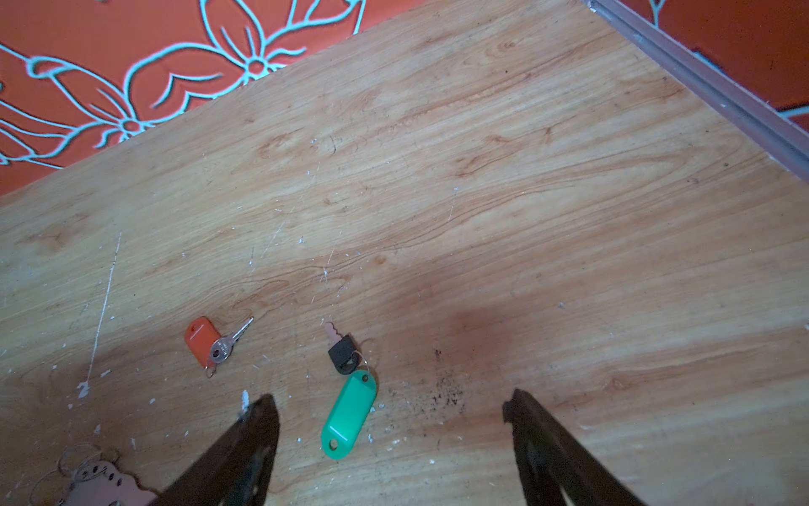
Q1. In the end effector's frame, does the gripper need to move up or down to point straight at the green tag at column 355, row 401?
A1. down

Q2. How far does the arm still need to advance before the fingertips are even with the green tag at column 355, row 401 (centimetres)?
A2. 5.6 centimetres

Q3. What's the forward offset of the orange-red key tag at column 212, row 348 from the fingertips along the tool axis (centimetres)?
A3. 10.3 centimetres

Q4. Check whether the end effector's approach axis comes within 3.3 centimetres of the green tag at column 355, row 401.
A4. no

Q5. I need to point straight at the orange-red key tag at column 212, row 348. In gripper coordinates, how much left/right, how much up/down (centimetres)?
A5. 14.7 centimetres to the left; 8.0 centimetres down

